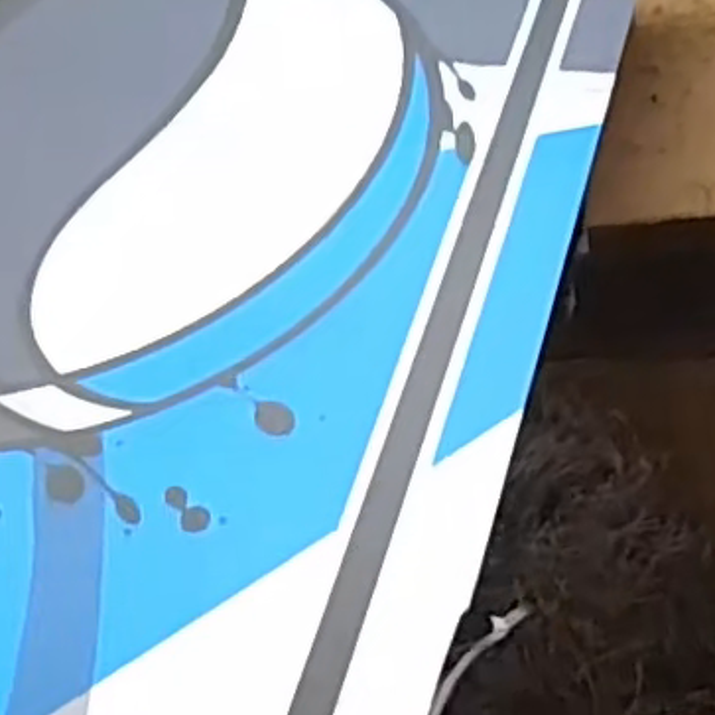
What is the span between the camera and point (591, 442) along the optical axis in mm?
1289

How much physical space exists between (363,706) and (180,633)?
0.162 feet

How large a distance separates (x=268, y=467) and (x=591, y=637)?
0.802 metres

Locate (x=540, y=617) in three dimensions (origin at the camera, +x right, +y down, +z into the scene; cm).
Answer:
(17.4, 24.7, 106.5)

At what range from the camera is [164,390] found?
319 millimetres

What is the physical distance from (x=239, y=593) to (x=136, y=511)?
0.124 ft

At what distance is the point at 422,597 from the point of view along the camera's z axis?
0.862 feet

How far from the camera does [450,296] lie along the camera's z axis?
322mm

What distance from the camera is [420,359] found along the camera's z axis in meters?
0.308

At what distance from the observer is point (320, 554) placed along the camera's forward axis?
276 millimetres

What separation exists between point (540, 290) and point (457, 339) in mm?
28

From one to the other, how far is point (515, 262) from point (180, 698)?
5.93 inches

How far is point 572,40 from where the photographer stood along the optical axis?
0.386m

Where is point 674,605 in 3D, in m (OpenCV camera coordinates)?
(0.305, 0.239, 1.072)

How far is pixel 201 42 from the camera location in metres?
0.418

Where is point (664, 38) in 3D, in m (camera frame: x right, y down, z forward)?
(0.160, -0.166, 0.588)

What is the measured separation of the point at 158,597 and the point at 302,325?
0.089 meters

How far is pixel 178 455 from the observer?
11.92 inches
